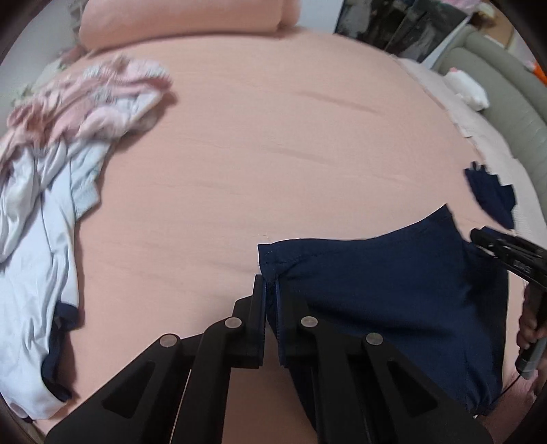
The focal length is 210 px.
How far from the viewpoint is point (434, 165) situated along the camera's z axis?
26.0 cm

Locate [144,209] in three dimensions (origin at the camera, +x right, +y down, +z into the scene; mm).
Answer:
(-104, -15, 151)

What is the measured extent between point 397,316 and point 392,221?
0.096 metres

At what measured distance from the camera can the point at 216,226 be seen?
0.518 feet

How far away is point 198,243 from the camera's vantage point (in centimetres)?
15.0

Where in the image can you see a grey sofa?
[505, 85]

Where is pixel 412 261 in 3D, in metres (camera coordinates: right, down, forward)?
(0.130, 0.031, 0.160)

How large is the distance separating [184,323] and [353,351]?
0.353 ft

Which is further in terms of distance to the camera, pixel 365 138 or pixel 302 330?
pixel 365 138

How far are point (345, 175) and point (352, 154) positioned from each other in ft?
0.133

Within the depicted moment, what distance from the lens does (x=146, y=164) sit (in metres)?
0.170

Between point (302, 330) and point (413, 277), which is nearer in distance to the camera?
point (302, 330)

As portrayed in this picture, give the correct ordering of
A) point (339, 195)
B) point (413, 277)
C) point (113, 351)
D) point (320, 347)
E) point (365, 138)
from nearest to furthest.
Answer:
point (320, 347) → point (113, 351) → point (413, 277) → point (339, 195) → point (365, 138)

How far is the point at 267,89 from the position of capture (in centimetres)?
26.2

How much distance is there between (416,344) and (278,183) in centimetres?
19.0

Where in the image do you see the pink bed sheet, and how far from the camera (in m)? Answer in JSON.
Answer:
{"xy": [273, 153], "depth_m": 0.201}

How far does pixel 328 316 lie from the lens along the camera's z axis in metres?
0.136

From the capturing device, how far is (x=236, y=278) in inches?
5.62

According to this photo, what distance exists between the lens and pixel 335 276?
0.148 meters
